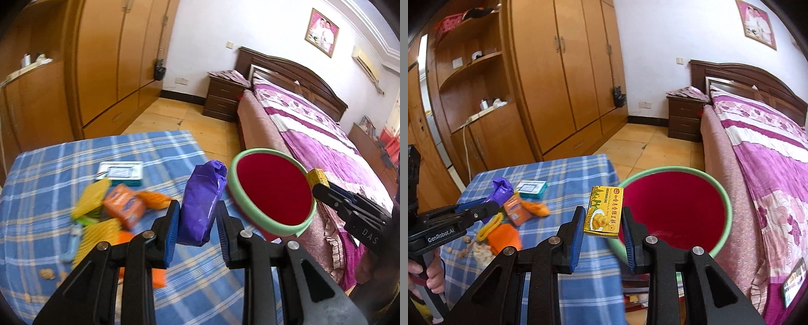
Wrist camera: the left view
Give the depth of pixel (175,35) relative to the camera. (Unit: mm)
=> 1518 millimeters.
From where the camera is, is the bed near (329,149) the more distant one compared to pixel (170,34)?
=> Nope.
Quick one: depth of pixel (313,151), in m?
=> 0.65 meters.
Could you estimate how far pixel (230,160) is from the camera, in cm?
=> 135 centimeters.
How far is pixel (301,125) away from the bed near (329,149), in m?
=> 0.30 meters.
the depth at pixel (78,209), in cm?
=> 17 centimeters.
